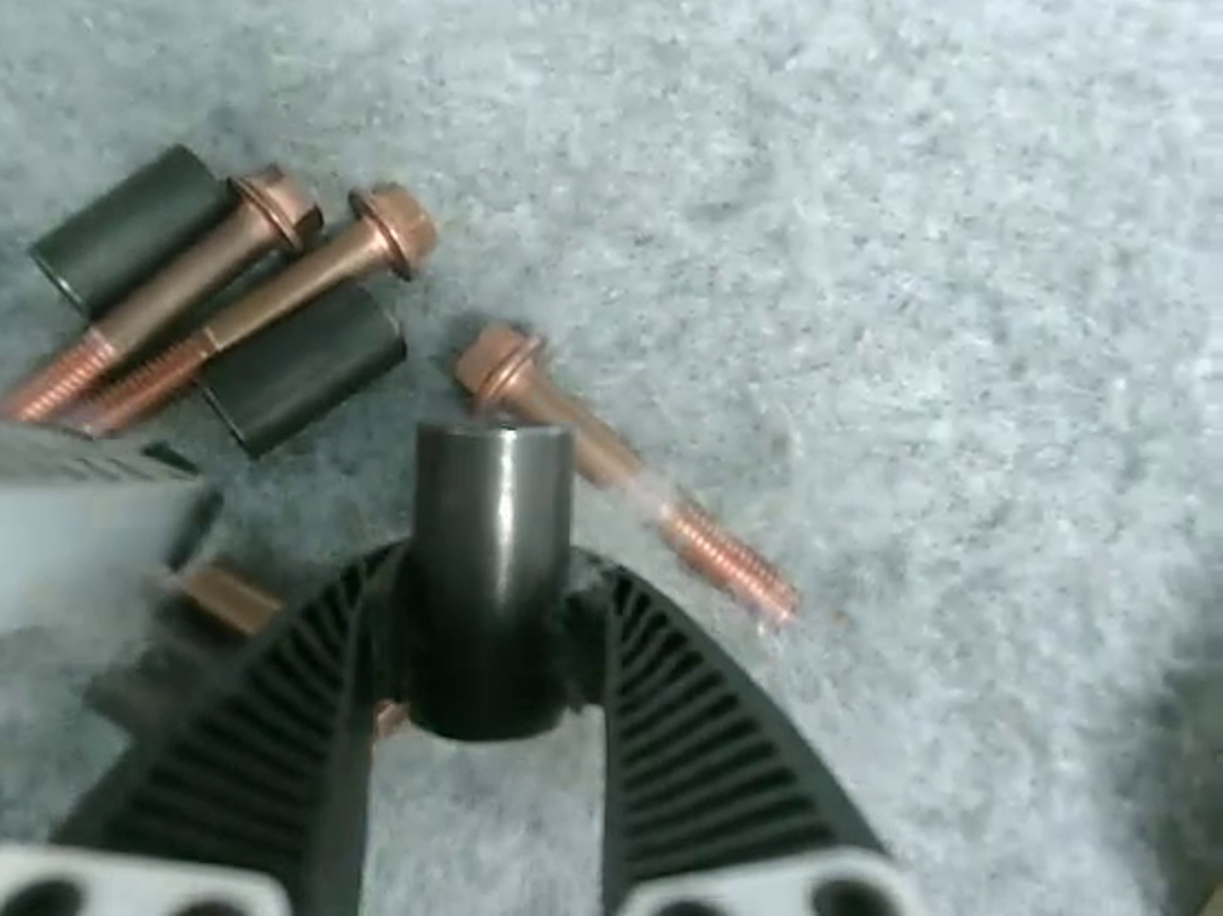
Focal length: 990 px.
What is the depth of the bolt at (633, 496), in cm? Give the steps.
Physical size ≈ 6.4 cm
Endpoints: (475, 341), (743, 604)
Apparent size = √((743 - 475)² + (604 - 341)²) = 375 px
Distance from the camera = focal length · physical size / apparent size = 990 · 6.4 / 375 = 16.9 cm
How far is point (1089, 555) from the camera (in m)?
0.181
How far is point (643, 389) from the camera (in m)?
0.185
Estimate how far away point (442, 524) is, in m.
0.117
